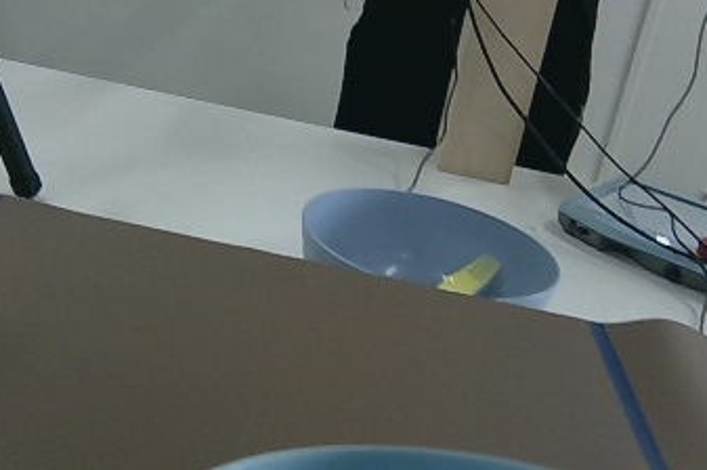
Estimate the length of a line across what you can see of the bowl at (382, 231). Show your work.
Physical size ≈ 19.5 cm
Edges: (302, 213), (557, 268)
Size in pixels = √((557 − 302)² + (268 − 213)²) = 261 px
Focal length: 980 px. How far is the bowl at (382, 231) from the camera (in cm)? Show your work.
Depth = focal length × physical size ÷ size in pixels = 980 × 19.5 ÷ 261 = 73.2 cm
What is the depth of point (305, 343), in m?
0.534
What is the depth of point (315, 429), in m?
0.458
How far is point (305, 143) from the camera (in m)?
1.219
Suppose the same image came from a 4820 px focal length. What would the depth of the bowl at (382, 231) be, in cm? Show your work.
Depth = focal length × physical size ÷ size in pixels = 4820 × 19.5 ÷ 261 = 360.1 cm
